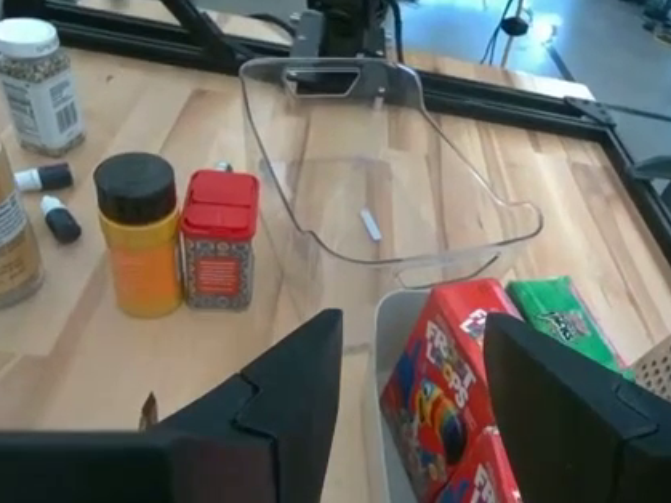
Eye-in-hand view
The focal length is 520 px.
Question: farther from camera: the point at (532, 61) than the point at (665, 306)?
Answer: yes

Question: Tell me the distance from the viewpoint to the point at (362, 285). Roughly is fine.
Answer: 17 inches

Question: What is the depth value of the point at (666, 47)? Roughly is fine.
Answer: 144 inches

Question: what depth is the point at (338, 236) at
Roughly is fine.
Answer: 18 inches

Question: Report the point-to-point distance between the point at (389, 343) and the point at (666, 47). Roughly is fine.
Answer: 175 inches

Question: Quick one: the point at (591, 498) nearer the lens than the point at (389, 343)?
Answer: yes

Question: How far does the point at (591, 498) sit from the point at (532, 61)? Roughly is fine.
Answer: 133 inches

